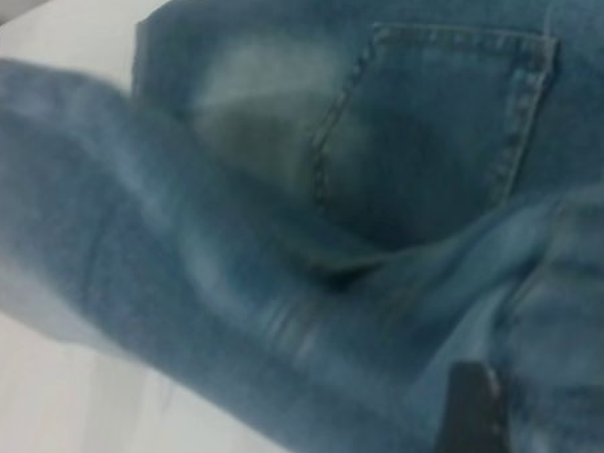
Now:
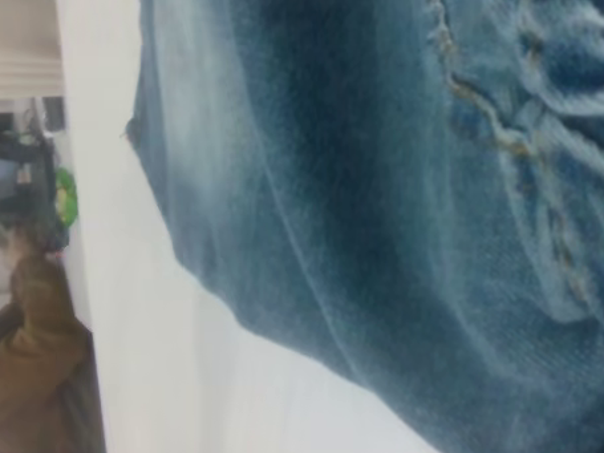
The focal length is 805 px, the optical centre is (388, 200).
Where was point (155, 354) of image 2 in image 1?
[41, 422]
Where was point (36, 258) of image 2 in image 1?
out of view
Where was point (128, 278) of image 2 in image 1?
[19, 344]
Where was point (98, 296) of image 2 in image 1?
out of view
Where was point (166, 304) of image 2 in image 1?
[68, 374]
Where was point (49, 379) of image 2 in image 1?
out of view
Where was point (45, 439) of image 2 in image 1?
out of view
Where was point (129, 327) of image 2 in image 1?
[7, 393]
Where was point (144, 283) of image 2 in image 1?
[41, 351]
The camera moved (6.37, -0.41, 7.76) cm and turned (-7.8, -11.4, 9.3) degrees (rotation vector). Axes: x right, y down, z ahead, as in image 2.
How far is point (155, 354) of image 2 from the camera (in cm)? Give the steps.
Same point in image 1: (41, 422)
Lens distortion: small
With the camera's turn undone = (41, 422) rotated by (7.8, 11.4, -9.3) degrees = (253, 334)
Parallax in x = 253 − 155 = 98 px
Pixels from centre = 253 − 388 = -135 px
Depth = (focal length × move right − pixels from centre × move ahead) ÷ parallax = (805 × 6.37 − (-135) × 7.76) ÷ 98 = (5127.85 − (-1047.6)) ÷ 98 = 6175.45 ÷ 98 = 63.0 cm
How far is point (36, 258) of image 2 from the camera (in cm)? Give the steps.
Same point in image 1: out of view, so can't triangulate
Depth ≈ 193.8 cm
